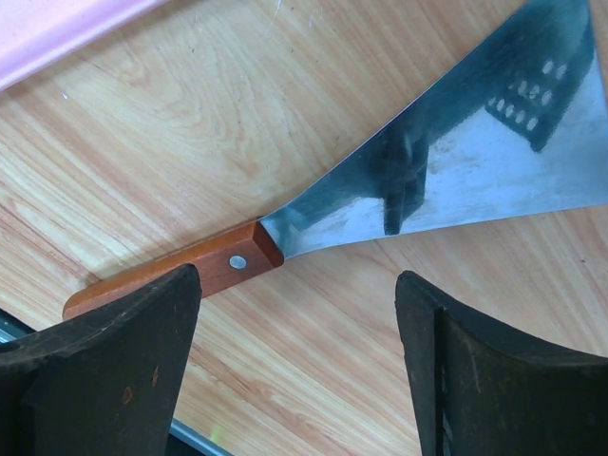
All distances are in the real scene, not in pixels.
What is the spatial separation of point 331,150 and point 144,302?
8.2cm

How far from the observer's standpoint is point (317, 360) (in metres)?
0.217

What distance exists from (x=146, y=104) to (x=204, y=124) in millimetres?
22

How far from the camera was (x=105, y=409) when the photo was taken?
0.080 metres

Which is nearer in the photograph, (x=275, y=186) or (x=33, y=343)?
(x=33, y=343)

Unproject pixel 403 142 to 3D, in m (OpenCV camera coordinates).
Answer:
(0.035, -0.030, 0.141)

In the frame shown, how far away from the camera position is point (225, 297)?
0.650 feet

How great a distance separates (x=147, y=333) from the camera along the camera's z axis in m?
0.101

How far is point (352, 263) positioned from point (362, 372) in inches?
2.98

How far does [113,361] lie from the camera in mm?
83

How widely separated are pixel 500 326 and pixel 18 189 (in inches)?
7.54

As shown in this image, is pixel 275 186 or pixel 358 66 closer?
pixel 358 66

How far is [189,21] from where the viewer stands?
0.129 meters

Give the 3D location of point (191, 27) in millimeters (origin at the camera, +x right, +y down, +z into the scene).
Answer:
(-36, -64, 130)

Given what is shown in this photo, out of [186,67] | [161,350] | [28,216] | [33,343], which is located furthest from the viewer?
[28,216]

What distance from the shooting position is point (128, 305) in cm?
10.2

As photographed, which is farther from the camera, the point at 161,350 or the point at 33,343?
the point at 161,350

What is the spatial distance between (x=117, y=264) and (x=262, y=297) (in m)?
0.071

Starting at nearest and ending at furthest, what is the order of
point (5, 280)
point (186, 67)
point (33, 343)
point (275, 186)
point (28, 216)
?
1. point (33, 343)
2. point (186, 67)
3. point (275, 186)
4. point (28, 216)
5. point (5, 280)

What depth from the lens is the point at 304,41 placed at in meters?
0.128

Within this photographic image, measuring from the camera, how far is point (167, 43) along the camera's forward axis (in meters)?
0.134

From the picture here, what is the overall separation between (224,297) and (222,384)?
0.072 metres

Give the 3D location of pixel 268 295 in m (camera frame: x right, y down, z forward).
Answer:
(-0.017, 0.032, 0.193)
